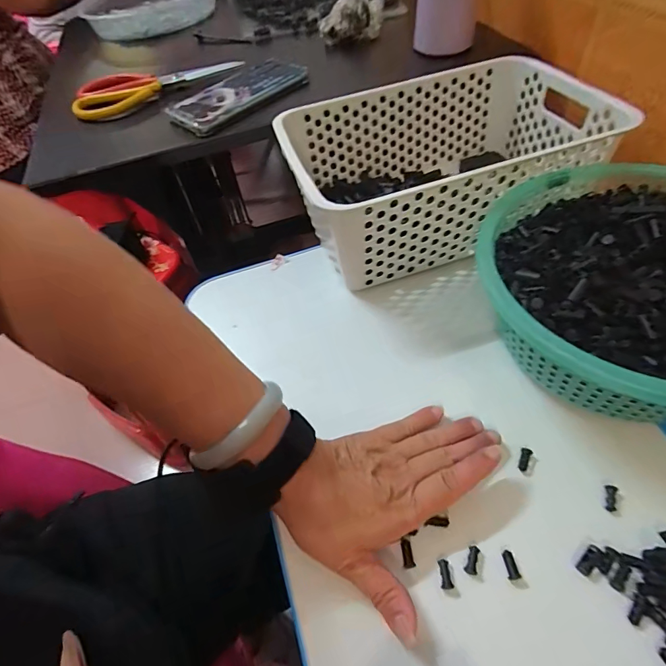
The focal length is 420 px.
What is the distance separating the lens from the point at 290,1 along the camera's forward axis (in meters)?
0.66

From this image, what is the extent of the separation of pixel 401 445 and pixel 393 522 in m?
0.06

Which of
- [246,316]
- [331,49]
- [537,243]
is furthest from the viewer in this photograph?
[331,49]

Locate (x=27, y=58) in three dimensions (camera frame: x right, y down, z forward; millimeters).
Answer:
(-636, -572, 871)

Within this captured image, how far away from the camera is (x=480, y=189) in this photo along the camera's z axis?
14.46 inches

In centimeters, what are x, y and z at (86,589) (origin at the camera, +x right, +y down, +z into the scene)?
(-20.4, 21.3, 34.7)

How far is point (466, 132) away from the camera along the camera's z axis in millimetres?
545

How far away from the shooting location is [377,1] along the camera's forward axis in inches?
22.37

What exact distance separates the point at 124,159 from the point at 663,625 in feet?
1.91

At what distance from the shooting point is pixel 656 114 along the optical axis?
0.40 meters

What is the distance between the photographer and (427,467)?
290 mm

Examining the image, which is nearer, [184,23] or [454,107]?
[454,107]

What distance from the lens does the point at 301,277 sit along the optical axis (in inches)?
17.61

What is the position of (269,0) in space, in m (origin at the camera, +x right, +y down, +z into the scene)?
(-0.105, -0.548, 0.690)

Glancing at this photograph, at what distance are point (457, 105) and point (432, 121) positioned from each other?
0.118 ft

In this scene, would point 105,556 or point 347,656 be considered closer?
point 347,656

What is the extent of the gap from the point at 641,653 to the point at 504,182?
0.34m

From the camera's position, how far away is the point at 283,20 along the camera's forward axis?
652 millimetres

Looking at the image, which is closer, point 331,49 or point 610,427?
point 610,427

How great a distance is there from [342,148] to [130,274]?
35.2cm

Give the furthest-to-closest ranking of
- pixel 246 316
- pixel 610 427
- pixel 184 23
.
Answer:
1. pixel 184 23
2. pixel 246 316
3. pixel 610 427

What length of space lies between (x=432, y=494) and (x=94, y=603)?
297 mm

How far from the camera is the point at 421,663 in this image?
0.24 m
